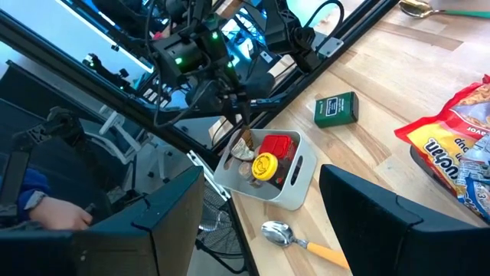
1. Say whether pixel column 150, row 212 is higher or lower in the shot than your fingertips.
lower
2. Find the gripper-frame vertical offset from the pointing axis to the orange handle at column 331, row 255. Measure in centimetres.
25 cm down
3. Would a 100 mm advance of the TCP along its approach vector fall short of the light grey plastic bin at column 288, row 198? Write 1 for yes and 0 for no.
1
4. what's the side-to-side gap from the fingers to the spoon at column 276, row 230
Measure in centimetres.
5 cm to the right
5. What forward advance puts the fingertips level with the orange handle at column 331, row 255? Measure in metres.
0.20 m
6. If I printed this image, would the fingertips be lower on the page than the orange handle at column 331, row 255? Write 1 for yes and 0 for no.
0
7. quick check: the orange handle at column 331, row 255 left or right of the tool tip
right
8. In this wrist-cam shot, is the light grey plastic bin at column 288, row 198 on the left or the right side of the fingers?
right
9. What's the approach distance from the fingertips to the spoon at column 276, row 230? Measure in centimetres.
26 cm
